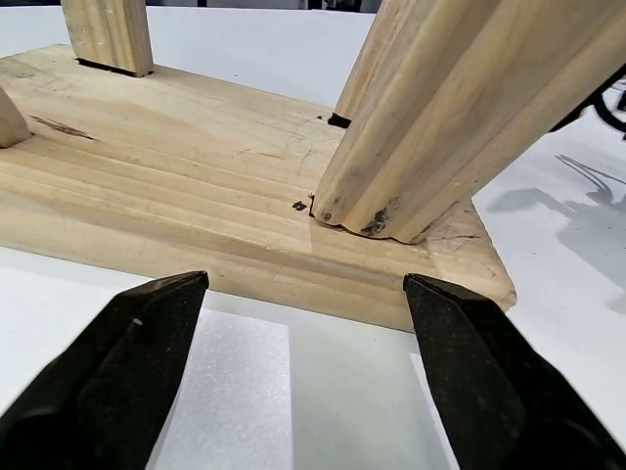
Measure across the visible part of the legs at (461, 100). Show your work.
Real size ≈ 5.0 cm
Edge pixels: (400, 31), (512, 159)
Size in pixels = √((512 - 400)² + (159 - 31)²) = 170 px
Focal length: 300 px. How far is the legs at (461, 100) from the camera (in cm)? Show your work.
Depth = focal length × real size / size in pixels = 300 × 5.0 / 170 = 8.8 cm
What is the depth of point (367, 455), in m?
0.090
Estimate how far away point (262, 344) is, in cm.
11.3
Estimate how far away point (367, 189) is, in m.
0.107
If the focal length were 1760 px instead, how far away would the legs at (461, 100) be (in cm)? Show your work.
Depth = focal length × real size / size in pixels = 1760 × 5.0 / 170 = 51.8 cm
